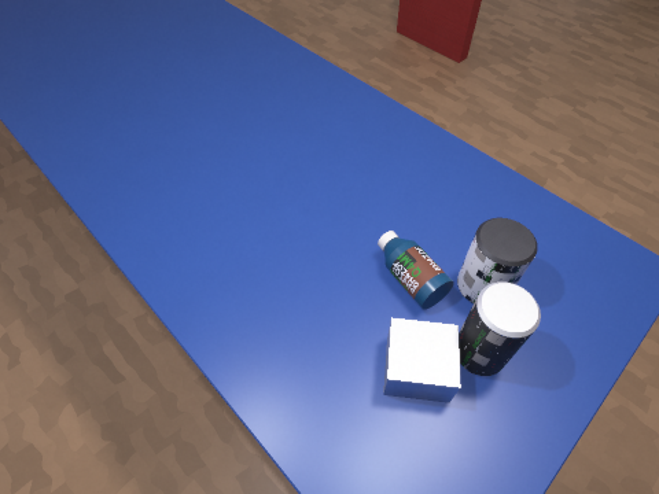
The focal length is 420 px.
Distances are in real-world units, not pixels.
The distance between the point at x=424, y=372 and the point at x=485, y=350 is 7.1cm.
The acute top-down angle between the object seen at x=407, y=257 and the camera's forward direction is 31°.
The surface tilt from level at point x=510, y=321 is 0°.
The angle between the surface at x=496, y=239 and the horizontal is 0°.
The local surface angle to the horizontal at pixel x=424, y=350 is 0°.
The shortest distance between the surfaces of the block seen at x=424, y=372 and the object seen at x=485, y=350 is 0.6cm.
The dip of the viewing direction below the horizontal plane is 54°.
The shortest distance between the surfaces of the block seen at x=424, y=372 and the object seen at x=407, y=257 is 3.8cm.
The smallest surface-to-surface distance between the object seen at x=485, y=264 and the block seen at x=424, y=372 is 7.1cm.
